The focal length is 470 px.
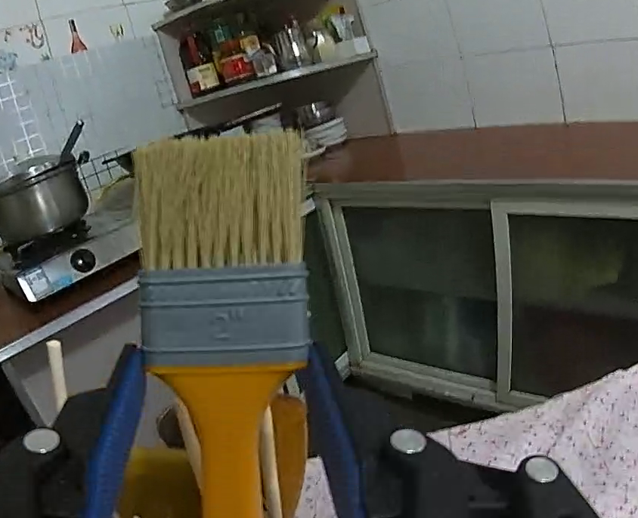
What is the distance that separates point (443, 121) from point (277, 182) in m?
1.58

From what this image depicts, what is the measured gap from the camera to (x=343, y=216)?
4.294ft

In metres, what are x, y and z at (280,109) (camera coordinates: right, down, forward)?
(-0.141, -0.587, 1.760)

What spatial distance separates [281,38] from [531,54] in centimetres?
84.2

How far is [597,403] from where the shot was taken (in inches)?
13.64

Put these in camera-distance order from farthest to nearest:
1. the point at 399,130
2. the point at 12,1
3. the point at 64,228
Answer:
the point at 399,130 → the point at 12,1 → the point at 64,228

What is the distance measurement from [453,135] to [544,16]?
19.94 inches

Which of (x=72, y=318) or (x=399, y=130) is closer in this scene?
(x=72, y=318)

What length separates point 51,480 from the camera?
6.7 cm

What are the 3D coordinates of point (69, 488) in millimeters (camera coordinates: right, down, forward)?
(-42, 42, 66)

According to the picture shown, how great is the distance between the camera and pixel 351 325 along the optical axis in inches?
56.75

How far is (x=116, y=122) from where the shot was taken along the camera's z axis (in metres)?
1.41

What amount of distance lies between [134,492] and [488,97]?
152.6 centimetres

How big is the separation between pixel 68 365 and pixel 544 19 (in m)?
1.58

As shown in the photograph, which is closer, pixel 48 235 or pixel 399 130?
pixel 48 235

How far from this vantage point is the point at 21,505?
0.06 metres

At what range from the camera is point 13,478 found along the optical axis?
61mm

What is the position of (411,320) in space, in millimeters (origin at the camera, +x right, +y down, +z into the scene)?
(274, 179, 1341)

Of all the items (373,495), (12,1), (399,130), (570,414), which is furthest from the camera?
(399,130)

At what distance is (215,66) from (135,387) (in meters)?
1.62

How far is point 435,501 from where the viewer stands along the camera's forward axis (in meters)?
0.07

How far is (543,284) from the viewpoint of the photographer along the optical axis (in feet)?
3.28
